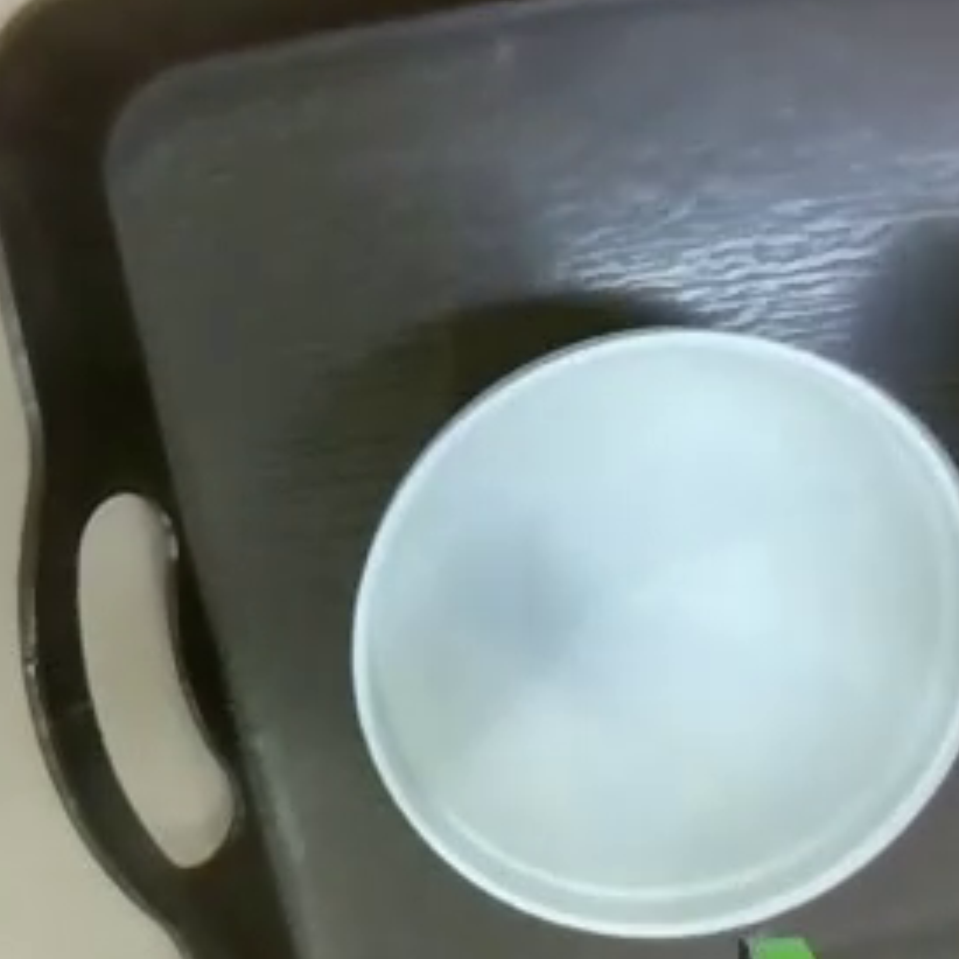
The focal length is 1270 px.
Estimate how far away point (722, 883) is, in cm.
26.5
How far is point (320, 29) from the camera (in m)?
0.242
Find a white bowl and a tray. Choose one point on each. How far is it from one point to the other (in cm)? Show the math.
White bowl: at (677, 593), depth ~ 27.3 cm
Tray: at (911, 120), depth ~ 25.7 cm
Difference across the image ~ 11.9 cm
Depth difference = 27.3 - 25.7 = 1.6 cm
Total distance = sqrt(difference across the image**2 + depth difference**2) = sqrt(11.9**2 + 1.6**2) = 12.0 cm
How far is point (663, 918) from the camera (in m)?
0.262
